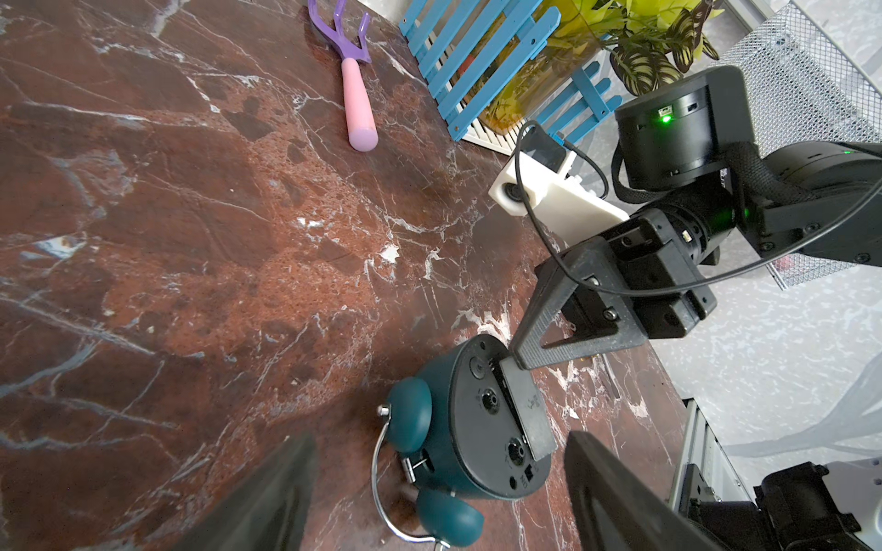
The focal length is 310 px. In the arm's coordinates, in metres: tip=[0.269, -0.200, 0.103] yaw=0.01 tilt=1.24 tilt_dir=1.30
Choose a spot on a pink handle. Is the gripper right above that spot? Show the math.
Pink handle: at (359, 115)
Where the gripper would land: (319, 481)
Error right in the image ≈ -0.038 m, ignoring height (the point only appears right of the landing spot because of the viewpoint)
Error up in the image ≈ 0.252 m
Image right, in the arm's axes = (cos(yaw), sin(yaw)) = (cos(0.01), sin(0.01)) = (1.000, 0.010)
Image up, in the arm's axes = (-sin(yaw), cos(yaw)) = (-0.010, 1.000)
Move = error right * image right + error up * image up = -0.038 * (1.000, 0.010) + 0.252 * (-0.010, 1.000) = (-0.041, 0.252) m
Target = tip + move = (0.269, -0.200) + (-0.041, 0.252) = (0.228, 0.052) m
Distance to move = sqrt((-0.041)^2 + 0.252^2) = 0.255 m
Lined up (within 0.02 m)? 0.255 >= 0.02, so no
